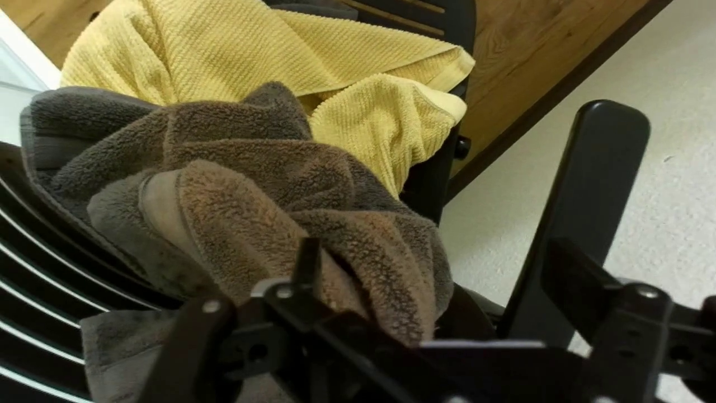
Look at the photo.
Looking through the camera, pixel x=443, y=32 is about 0.523 metres away.
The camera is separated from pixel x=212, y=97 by 0.452 metres.
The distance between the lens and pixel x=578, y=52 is 1.074 metres.
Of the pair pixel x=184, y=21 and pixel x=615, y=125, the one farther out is pixel x=184, y=21.
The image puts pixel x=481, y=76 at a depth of 1.056 metres.
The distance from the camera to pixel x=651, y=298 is 0.112 metres.
